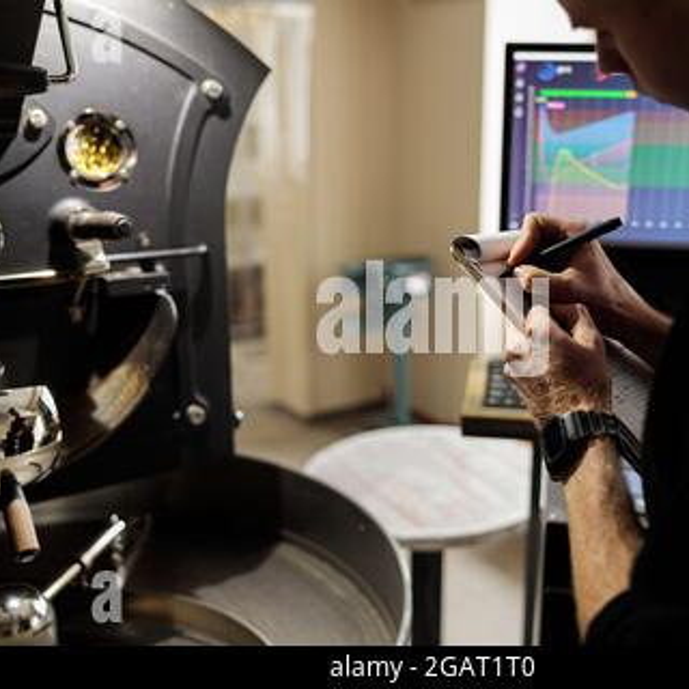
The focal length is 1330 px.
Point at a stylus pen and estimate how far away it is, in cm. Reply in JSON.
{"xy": [569, 248], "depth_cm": 123.5}
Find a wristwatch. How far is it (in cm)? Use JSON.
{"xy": [575, 440], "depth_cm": 120.0}
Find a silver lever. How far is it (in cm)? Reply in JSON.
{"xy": [33, 603], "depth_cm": 132.3}
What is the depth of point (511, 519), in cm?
196.6
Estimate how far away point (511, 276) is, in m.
1.21
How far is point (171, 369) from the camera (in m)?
1.43
